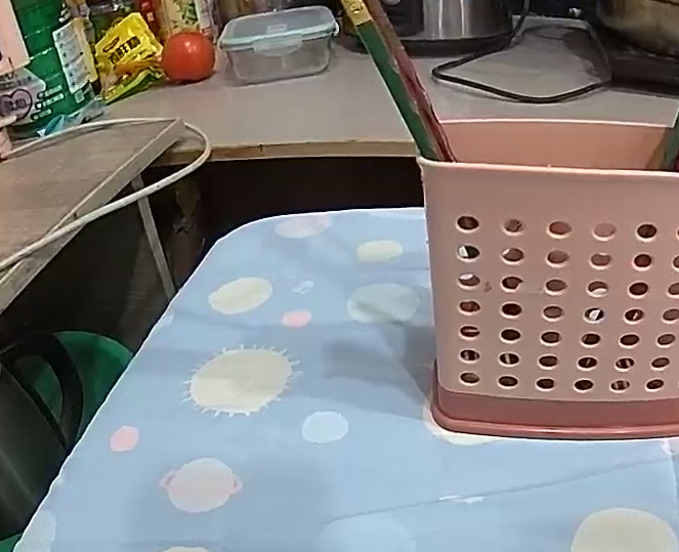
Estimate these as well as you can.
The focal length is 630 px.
Q1. Between point (366, 429) and point (595, 285), what's closest to the camera? Tell me briefly.
A1. I'd say point (595, 285).

Q2. At what distance from the camera does the pink holder @ (606, 285) appear? Tell me briefly.
A2. Around 257 millimeters.

Q3. Work out how far point (672, 84) is from the camera's viewpoint. Tell me briefly.
A3. About 662 millimeters.

Q4. camera distance: point (328, 396) less than point (622, 155)?
A4. nope

Q5. What's the spatial distance between point (622, 155) and the pink holder @ (606, 285)? Tell me briefly.
A5. Close to 74 millimeters.

Q6. Estimate the distance that separates point (328, 396) and point (159, 122). Tell me briefly.
A6. Approximately 396 millimeters.

Q7. how far away is point (159, 122) from the camera in this shot
Tell me briefly.
A7. It's roughly 619 millimeters from the lens.

